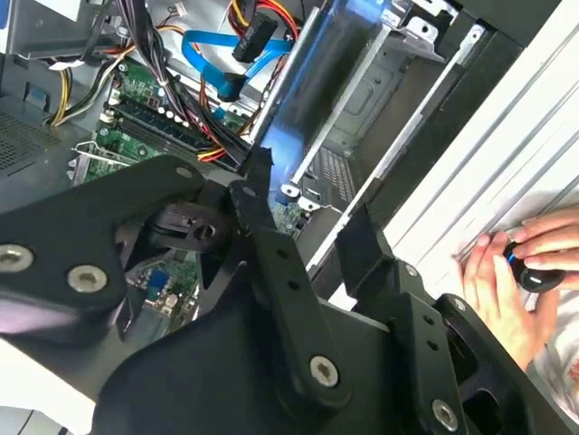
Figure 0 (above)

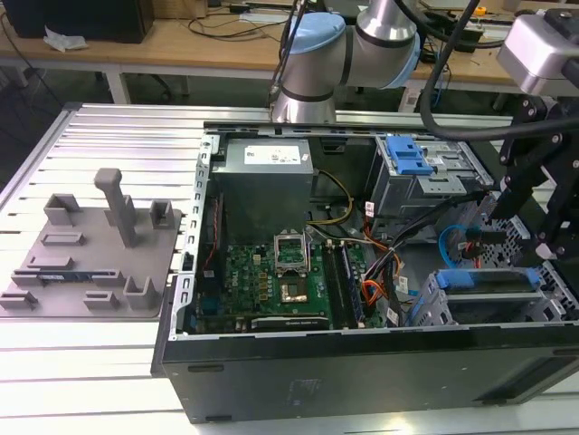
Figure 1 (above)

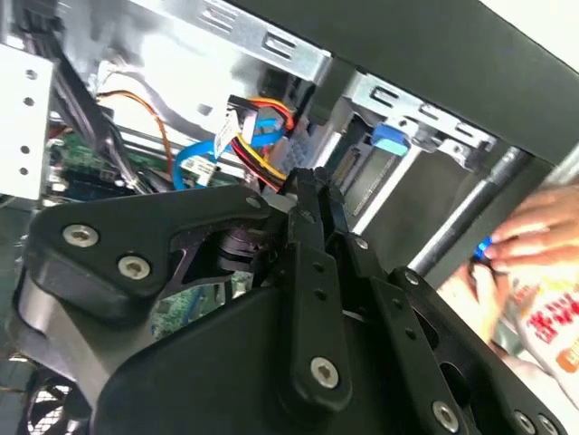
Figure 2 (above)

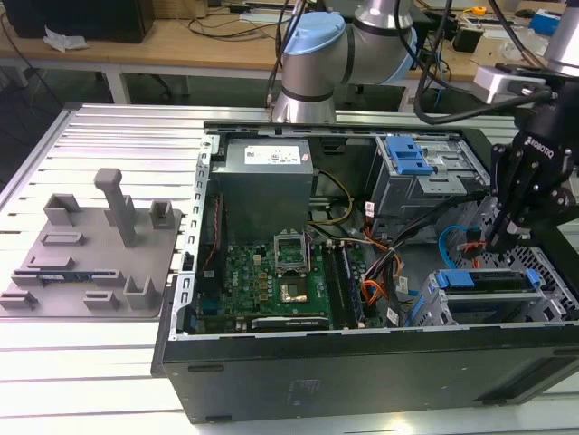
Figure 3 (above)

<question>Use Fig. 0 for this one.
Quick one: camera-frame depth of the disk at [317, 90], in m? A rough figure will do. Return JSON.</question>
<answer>{"value_m": 0.22}</answer>
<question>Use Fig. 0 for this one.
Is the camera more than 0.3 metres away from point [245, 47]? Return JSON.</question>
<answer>{"value": false}</answer>
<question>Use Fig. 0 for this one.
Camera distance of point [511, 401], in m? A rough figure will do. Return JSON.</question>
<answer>{"value_m": 0.09}</answer>
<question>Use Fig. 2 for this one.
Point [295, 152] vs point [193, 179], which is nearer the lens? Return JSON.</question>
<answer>{"value": "point [295, 152]"}</answer>
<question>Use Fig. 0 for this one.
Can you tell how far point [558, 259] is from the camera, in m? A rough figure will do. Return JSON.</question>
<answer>{"value_m": 0.36}</answer>
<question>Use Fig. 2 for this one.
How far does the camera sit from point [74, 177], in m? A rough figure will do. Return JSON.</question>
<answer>{"value_m": 0.29}</answer>
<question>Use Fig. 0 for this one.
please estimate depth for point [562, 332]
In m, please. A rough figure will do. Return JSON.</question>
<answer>{"value_m": 0.59}</answer>
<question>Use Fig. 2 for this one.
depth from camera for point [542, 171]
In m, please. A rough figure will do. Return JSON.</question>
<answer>{"value_m": 0.18}</answer>
